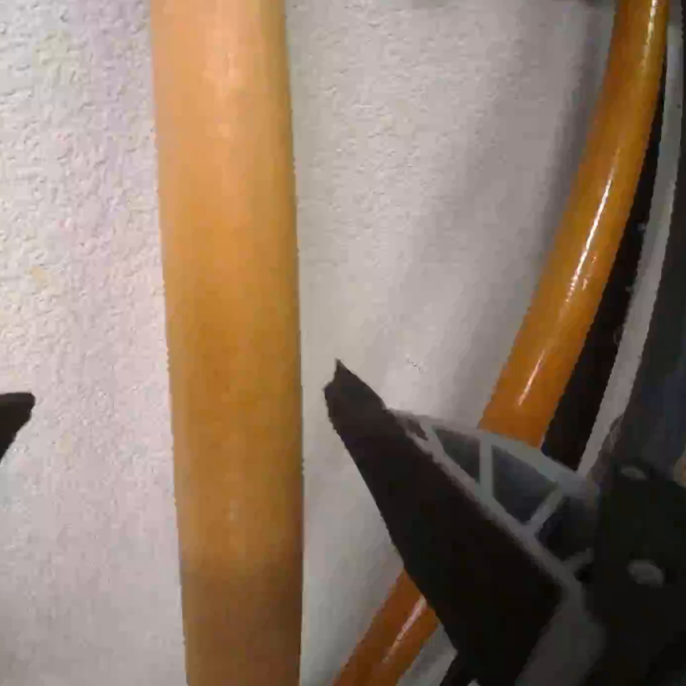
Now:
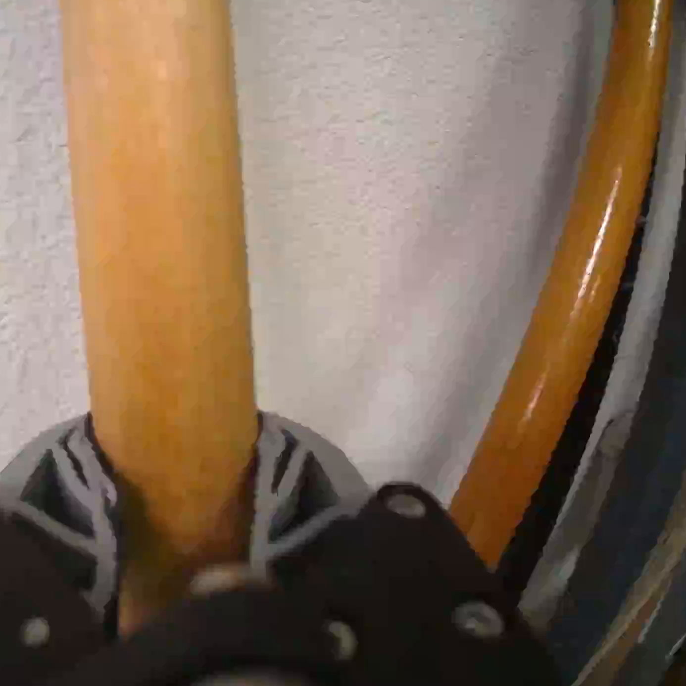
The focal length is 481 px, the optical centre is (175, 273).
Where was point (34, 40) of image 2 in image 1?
[77, 69]
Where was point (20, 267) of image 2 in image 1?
[62, 270]
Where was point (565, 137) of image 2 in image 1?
[569, 148]
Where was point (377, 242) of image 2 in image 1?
[386, 248]
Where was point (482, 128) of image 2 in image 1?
[487, 141]
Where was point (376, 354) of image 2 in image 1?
[384, 351]
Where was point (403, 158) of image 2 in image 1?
[411, 170]
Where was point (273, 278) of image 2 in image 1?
hidden
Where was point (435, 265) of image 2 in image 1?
[441, 268]
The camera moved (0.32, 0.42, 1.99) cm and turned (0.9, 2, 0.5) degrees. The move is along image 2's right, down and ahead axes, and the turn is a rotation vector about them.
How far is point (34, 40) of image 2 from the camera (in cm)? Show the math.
Same point in image 1: (77, 69)
Lens distortion: too large to triangulate
Depth by eye: about 14.7 cm
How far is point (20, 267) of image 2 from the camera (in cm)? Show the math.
Same point in image 1: (62, 270)
Lens distortion: small
With the camera's turn undone = (62, 270) rotated by (-0.9, -2, -0.5) degrees = (44, 279)
Disparity in x = 44 - 20 = 24 px
Pixels from centre = 44 - 175 = -131 px
Depth = (focal length * move right - pixels from centre * move ahead) / disparity = (481 * 0.32 - (-131) * 1.99) / 24 = (153.92 - (-260.69)) / 24 = 414.61 / 24 = 17.3 cm
